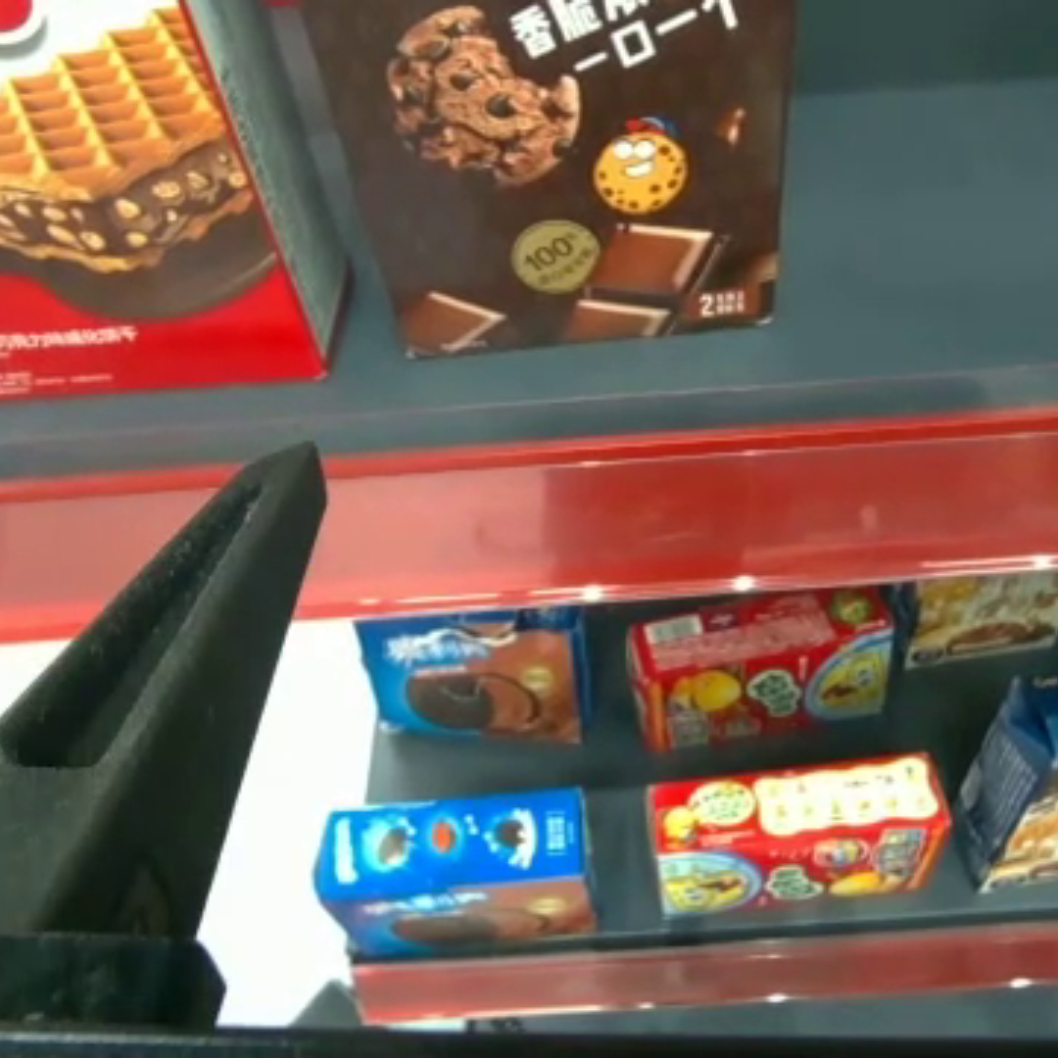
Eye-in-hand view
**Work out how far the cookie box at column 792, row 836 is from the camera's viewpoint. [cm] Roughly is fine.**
~47 cm

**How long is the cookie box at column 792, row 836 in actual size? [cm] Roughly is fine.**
~14 cm

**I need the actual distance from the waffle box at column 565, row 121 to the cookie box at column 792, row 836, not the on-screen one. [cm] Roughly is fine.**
~37 cm

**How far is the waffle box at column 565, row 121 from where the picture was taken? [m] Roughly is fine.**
~0.19 m

